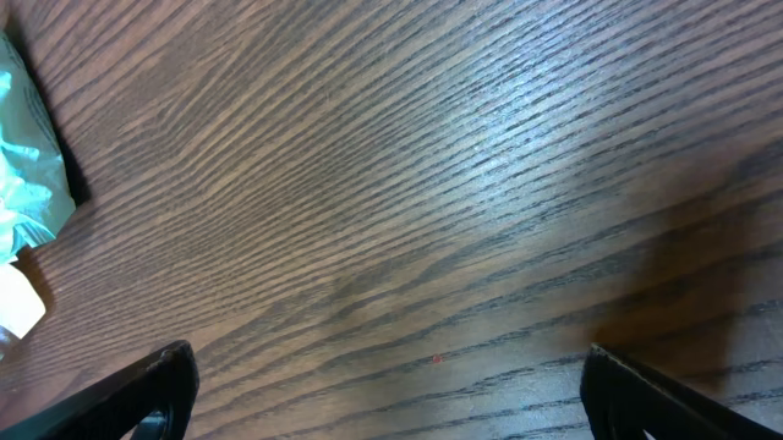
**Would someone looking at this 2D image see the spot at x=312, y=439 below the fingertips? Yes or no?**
yes

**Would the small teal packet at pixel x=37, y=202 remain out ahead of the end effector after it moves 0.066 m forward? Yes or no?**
yes

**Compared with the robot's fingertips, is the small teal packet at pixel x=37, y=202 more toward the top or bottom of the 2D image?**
top

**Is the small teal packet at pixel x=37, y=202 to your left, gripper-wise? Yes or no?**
yes

